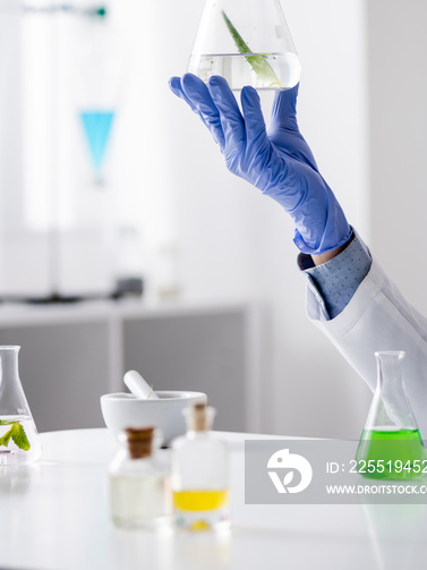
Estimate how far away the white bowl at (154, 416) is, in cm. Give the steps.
Endpoints: (100, 401), (207, 401)
Real size ≈ 9.6 cm
Size in the image = 207 − 100 = 107 px
Focal length ≈ 1710 px
Depth = focal length × real size ÷ size in the image = 1710 × 9.6 ÷ 107 = 153.4 cm
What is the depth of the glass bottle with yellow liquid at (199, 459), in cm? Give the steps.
Endpoints: (200, 403), (199, 531)
Real size ≈ 9.4 cm
Size in the image = √((200 − 199)² + (531 − 403)²) = 128 px
Depth = focal length × real size ÷ size in the image = 1710 × 9.4 ÷ 128 = 125.6 cm
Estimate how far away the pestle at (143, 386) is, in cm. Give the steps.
Endpoints: (129, 370), (155, 399)
Real size ≈ 3.6 cm
Size in the image = √((155 − 129)² + (399 − 370)²) = 39 px
Depth = focal length × real size ÷ size in the image = 1710 × 3.6 ÷ 39 = 157.8 cm
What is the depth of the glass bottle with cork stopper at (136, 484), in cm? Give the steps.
Endpoints: (135, 427), (141, 529)
Real size ≈ 7.6 cm
Size in the image = √((141 − 135)² + (529 − 427)²) = 102 px
Depth = focal length × real size ÷ size in the image = 1710 × 7.6 ÷ 102 = 127.4 cm
